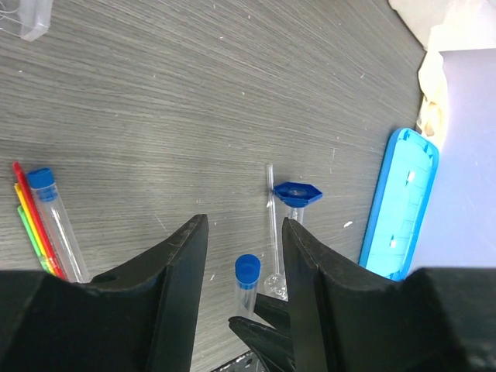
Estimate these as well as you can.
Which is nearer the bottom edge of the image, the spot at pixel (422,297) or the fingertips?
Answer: The spot at pixel (422,297)
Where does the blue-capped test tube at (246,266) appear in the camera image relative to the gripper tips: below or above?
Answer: Below
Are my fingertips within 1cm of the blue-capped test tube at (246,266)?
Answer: No
